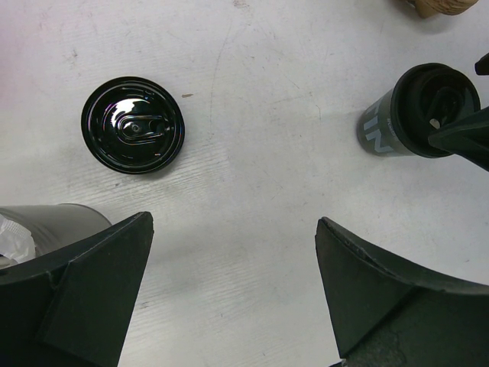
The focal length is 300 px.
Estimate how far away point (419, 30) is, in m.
0.391
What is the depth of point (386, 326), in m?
0.074
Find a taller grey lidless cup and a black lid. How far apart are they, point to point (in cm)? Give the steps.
Taller grey lidless cup: at (433, 95), depth: about 26.9 cm
Black lid: at (133, 128), depth: about 28.4 cm
Gap across the image: about 27.8 cm
Depth gap = 28.4 - 26.9 = 1.5 cm
Straight-line distance = sqrt(gap across the image^2 + depth gap^2) = sqrt(27.8^2 + 1.5^2) = 27.8 cm
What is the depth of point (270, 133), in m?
0.348
